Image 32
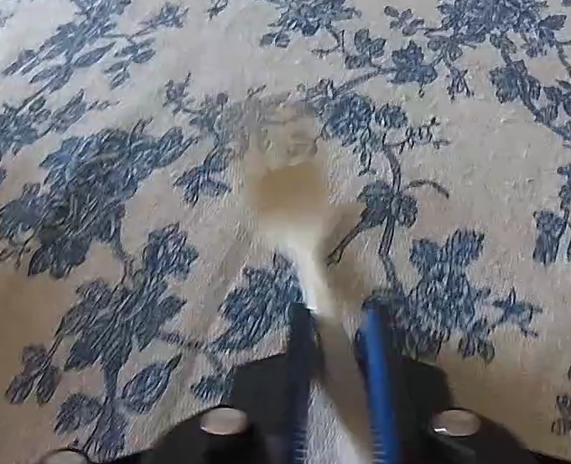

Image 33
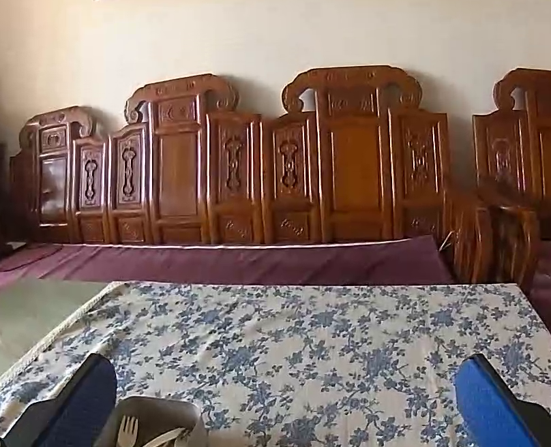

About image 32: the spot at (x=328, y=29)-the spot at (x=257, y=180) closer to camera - The spot at (x=257, y=180)
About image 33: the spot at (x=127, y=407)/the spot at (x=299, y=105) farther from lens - The spot at (x=299, y=105)
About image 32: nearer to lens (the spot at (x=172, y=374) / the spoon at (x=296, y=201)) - The spot at (x=172, y=374)
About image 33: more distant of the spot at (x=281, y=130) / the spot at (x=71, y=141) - The spot at (x=71, y=141)
